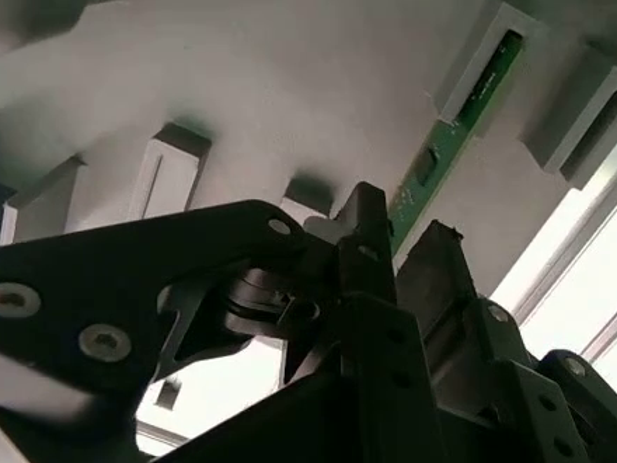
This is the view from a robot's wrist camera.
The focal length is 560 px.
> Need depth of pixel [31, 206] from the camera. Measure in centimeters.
About 18.3 cm from the camera.
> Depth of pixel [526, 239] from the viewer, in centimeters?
Its depth is about 19.9 cm.
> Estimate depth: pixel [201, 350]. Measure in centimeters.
The depth is 10.2 cm.
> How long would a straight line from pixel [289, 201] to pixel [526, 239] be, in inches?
Just about 3.5 in.
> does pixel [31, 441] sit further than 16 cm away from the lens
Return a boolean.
False
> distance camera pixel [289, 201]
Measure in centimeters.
I'd say 19.9 cm.
